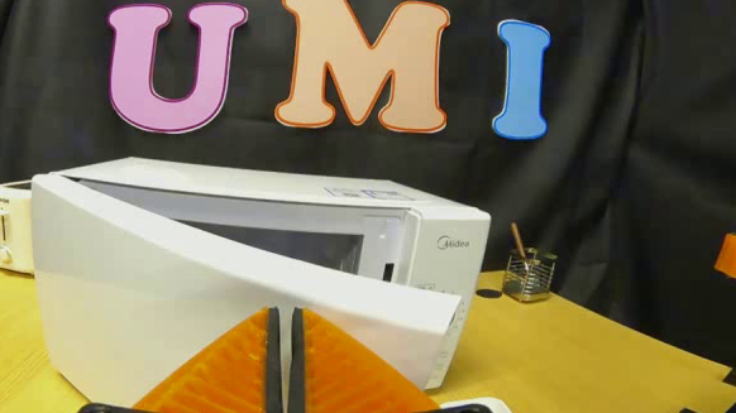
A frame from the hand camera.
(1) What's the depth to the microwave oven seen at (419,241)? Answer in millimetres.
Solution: 337mm
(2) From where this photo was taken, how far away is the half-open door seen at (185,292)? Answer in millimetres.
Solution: 169mm
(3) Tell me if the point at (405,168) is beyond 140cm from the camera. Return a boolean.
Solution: false
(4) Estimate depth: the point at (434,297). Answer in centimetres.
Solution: 15.8cm
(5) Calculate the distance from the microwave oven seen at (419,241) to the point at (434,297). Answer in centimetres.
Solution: 18.0cm
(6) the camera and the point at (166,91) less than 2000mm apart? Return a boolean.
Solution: true
